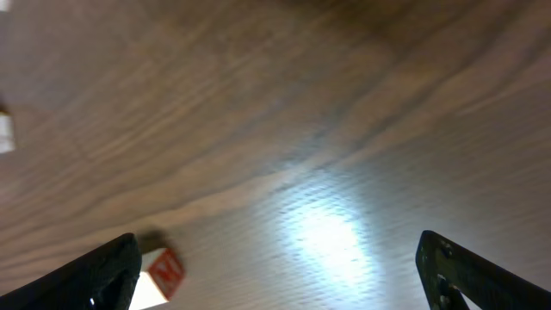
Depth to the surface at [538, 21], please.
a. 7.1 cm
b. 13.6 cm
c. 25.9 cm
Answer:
b.
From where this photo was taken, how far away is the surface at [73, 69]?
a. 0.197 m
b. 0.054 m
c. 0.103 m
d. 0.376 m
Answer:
a.
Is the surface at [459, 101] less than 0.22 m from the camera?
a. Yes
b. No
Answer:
a.
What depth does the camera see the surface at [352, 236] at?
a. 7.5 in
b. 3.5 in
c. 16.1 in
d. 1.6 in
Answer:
a.
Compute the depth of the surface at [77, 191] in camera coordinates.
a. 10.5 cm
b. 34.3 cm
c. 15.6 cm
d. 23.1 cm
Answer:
d.
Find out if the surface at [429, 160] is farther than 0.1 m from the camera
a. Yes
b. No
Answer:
a.
